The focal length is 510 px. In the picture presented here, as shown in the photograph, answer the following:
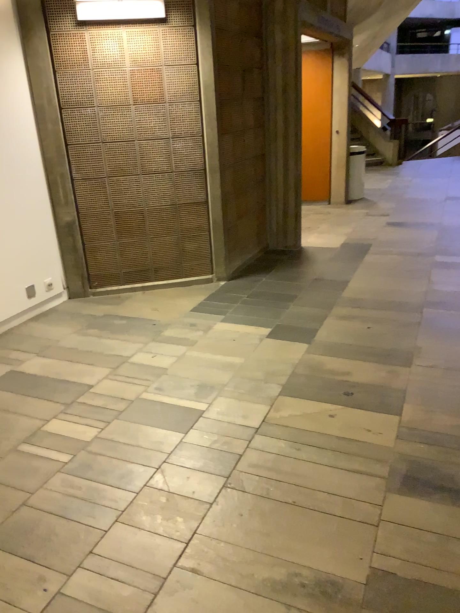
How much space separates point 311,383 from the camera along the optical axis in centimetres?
274

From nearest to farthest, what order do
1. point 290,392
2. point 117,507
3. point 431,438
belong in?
point 117,507 → point 431,438 → point 290,392

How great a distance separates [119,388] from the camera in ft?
9.18

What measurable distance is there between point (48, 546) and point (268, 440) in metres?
0.99

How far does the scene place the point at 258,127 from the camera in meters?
4.65

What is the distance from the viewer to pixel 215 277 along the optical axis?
4441mm

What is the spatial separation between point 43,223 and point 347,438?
8.83 ft

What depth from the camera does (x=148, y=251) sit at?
4.22 metres

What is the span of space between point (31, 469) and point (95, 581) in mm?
706

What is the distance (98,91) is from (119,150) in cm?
44

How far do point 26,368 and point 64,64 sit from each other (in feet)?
7.07

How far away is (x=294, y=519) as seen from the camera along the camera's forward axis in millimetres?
1855

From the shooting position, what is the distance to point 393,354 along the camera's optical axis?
300 centimetres

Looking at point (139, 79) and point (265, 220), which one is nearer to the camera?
point (139, 79)

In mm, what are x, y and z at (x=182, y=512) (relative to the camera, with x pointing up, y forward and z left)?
(-797, 1910, 176)

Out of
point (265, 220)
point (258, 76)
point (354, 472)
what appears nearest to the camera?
point (354, 472)

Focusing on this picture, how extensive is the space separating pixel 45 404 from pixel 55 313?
1342mm

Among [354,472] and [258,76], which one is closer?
[354,472]

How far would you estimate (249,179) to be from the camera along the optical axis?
4.70m

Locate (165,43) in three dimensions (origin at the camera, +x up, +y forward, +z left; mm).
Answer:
(1868, 3709, 463)

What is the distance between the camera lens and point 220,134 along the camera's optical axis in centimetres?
434

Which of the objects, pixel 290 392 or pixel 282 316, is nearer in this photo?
pixel 290 392

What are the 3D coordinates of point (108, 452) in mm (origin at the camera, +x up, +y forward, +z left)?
(-679, 2264, 538)
